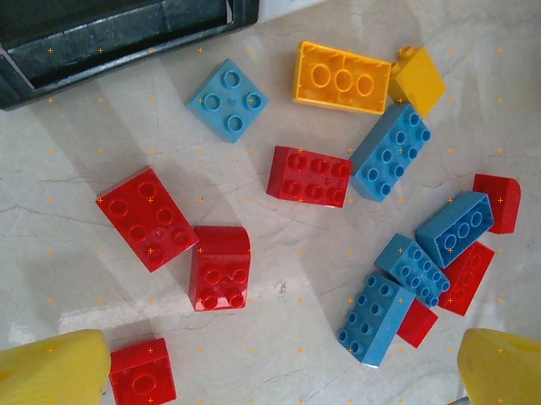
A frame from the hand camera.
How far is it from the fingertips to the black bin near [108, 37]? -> The black bin near [108, 37] lies roughly 13.8 centimeters from the fingertips.
